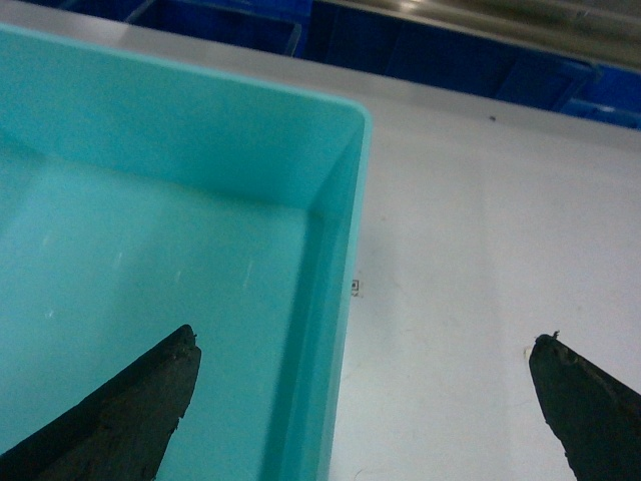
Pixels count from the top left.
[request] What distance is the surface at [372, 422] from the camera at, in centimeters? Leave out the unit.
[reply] 23.0
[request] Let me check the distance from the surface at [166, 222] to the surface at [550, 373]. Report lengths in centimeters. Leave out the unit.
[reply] 24.5
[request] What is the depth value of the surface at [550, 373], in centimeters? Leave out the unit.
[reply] 9.2
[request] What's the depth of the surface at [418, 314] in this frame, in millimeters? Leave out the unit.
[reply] 268
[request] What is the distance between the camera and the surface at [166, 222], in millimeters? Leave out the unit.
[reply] 271
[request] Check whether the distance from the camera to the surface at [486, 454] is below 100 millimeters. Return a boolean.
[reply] false
